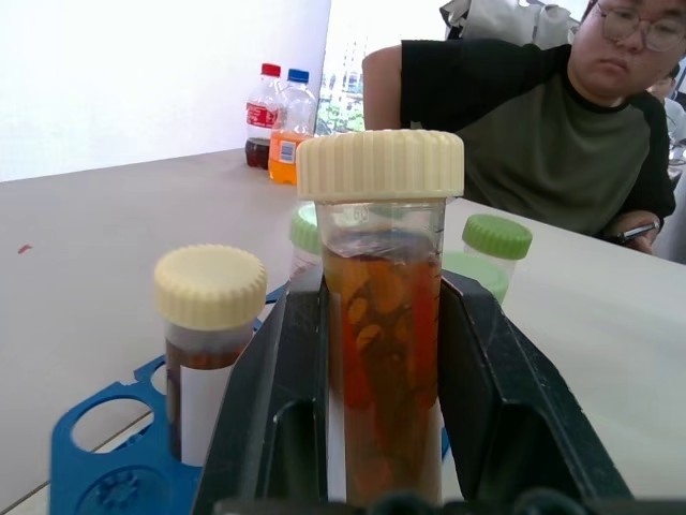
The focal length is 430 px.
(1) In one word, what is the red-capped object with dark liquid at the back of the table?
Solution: Bottle
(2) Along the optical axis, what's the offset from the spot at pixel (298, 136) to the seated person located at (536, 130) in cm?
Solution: ~24.6 cm.
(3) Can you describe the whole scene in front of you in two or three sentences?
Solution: My black gripper jaws are around a clear tube with a cream lid and reddish-orange contents, above a pale table. Other tubes with cream or green lids and a blue rack are nearby, and two drink bottles stand farther back. A person with glasses and a dark shirt sits at the table on the right.
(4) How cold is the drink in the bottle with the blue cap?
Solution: I can't tell its temperature just from looking at it.
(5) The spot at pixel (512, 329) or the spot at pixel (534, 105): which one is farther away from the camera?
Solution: The spot at pixel (534, 105).
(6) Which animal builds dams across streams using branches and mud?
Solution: The beaver
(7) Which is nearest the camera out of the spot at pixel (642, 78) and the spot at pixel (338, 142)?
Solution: The spot at pixel (338, 142).
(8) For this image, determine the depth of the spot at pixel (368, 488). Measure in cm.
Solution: ~8.7 cm.
